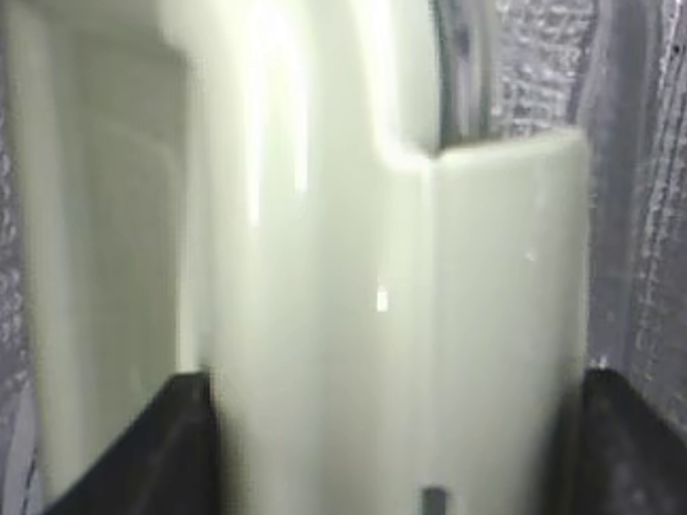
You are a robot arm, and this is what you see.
**Question:** In this picture, how far from the camera is the sage-green lunch box at [350, 282], in inches? Just the number.
**Answer:** 3.7

**Question:** In this picture, how far from the camera is the surface at [187, 128], in inches? Just the number.
**Answer:** 4.1

**Question:** In this picture, how far from the camera is the surface at [219, 22], in inches? Just the number.
**Answer:** 3.7

**Question:** In this picture, how far from the camera is the surface at [253, 37], in inches? Just the number.
**Answer:** 3.6

**Question:** In this picture, how far from the camera is the surface at [482, 488], in inches? Just the number.
**Answer:** 3.9

**Question:** In this picture, how far from the camera is the surface at [382, 505], in inches? Just the number.
**Answer:** 3.8

**Question:** What is the true 3D distance from the surface at [219, 22] to the sage-green lunch box at [350, 282], in inches? Just the number.
**Answer:** 1.0

**Question:** camera distance: the surface at [60, 212] less than the surface at [382, 263]?
**Answer:** no

